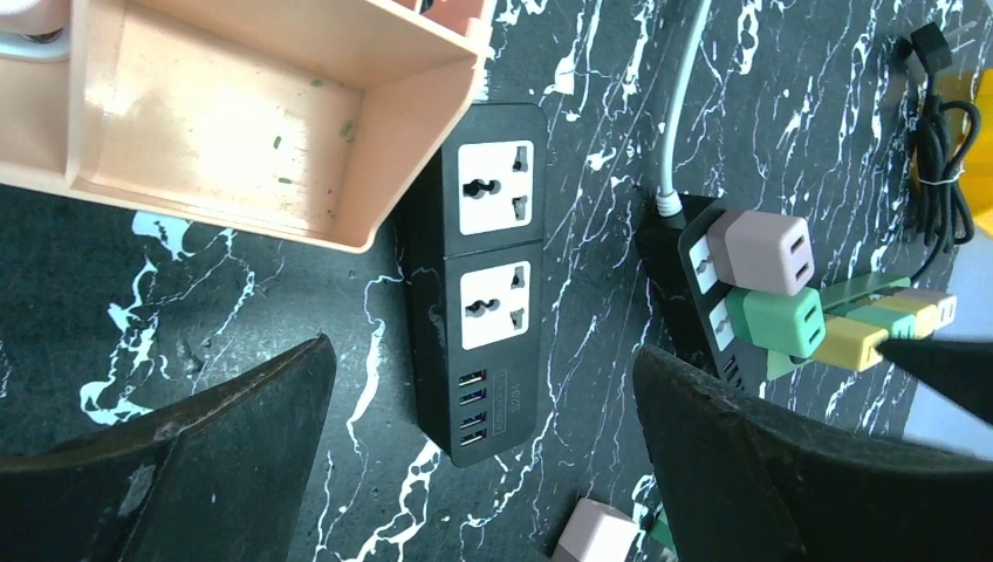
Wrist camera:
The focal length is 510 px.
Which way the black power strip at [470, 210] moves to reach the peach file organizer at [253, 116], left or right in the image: left.
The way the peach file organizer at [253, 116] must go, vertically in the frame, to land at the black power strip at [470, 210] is down.
